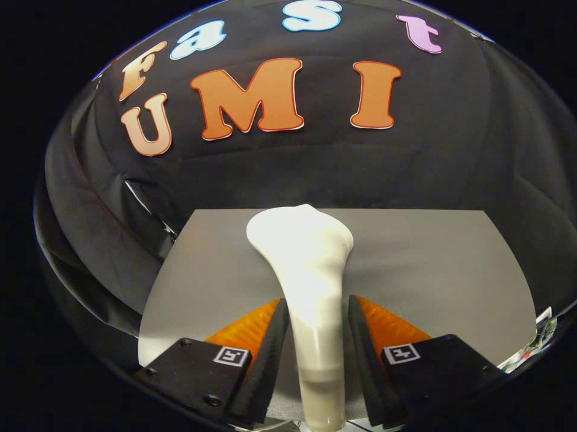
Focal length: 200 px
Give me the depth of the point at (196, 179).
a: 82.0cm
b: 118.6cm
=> a: 82.0cm
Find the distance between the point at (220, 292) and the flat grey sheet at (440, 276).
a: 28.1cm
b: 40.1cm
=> a: 28.1cm
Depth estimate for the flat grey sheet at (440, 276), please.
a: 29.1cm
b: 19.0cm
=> b: 19.0cm
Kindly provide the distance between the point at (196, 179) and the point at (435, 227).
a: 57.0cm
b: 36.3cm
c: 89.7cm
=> c: 89.7cm
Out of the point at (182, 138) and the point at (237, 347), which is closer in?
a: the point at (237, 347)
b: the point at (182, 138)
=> a: the point at (237, 347)
